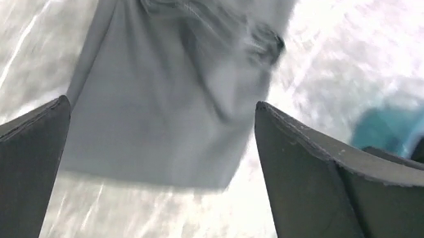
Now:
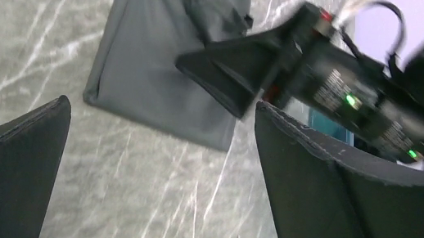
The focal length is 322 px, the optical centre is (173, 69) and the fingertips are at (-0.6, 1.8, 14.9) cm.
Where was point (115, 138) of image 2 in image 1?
[82, 196]
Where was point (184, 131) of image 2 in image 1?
[171, 176]
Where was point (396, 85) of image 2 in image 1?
out of view
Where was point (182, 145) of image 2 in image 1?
[166, 191]
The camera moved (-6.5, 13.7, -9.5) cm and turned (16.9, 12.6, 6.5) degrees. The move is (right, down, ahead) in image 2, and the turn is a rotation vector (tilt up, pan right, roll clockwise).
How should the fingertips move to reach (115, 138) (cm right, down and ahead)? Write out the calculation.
Same point in image 1: (82, 196)
Lens distortion: small
Corrected for the turn = (82, 196) rotated by (-16.9, -12.6, -6.5) degrees = (-3, 365)
Parallax in y = 365 - 138 = 227 px
Pixels from centre = 365 - 69 = 296 px
Depth = (focal length · move down - pixels from centre · move ahead) / parallax = (322 · 13.7 - 296 · (-9.5)) / 227 = (4411.4 - (-2812)) / 227 = 7223.4 / 227 = 31.8 cm
Right of the camera = (x - centre x) · depth / focal length = (115 - 173) · 31.8 / 322 = -5.7 cm
Down from the camera = (y - centre y) · depth / focal length = (138 - 69) · 31.8 / 322 = 6.8 cm
From the fingertips = (right, down, depth) - fingertips = (-5.7, 6.8, 31.8) - (-0.6, 1.8, 14.9) = (-5.1, 5.0, 16.9) cm
Between the fingers? no
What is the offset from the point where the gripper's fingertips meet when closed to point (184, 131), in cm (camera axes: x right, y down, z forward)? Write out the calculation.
Same point in image 1: (171, 176)
Lens distortion: small
Corrected for the turn = (171, 176) rotated by (-16.9, -12.6, -6.5) degrees = (113, 305)
Parallax in y = 305 - 131 = 174 px
Pixels from centre = 305 - 69 = 236 px
Depth = (focal length · move down - pixels from centre · move ahead) / parallax = (322 · 13.7 - 236 · (-9.5)) / 174 = (4411.4 - (-2242)) / 174 = 6653.4 / 174 = 38.2 cm
Right of the camera = (x - centre x) · depth / focal length = (184 - 173) · 38.2 / 322 = 1.3 cm
Down from the camera = (y - centre y) · depth / focal length = (131 - 69) · 38.2 / 322 = 7.4 cm
From the fingertips = (right, down, depth) - fingertips = (1.3, 7.4, 38.2) - (-0.6, 1.8, 14.9) = (1.9, 5.6, 23.3) cm
Between the fingers? no
